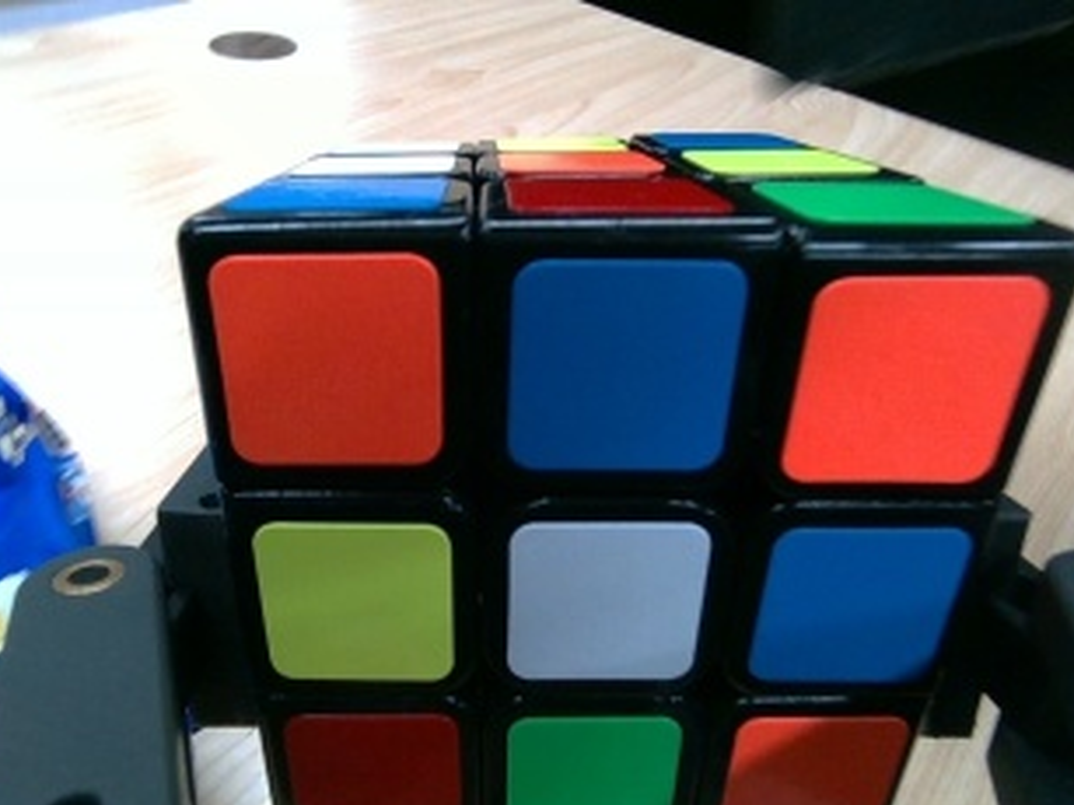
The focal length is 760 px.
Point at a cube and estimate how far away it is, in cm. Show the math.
Position in the image: (627, 474)
Edges: (218, 486), (1002, 486)
Apparent size = 1002 - 218 = 784 px
Physical size ≈ 6.3 cm
Depth = focal length * physical size / apparent size = 760 * 6.3 / 784 = 6.1 cm
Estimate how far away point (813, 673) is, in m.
0.07
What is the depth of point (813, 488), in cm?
5.9
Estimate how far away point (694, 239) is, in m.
0.05
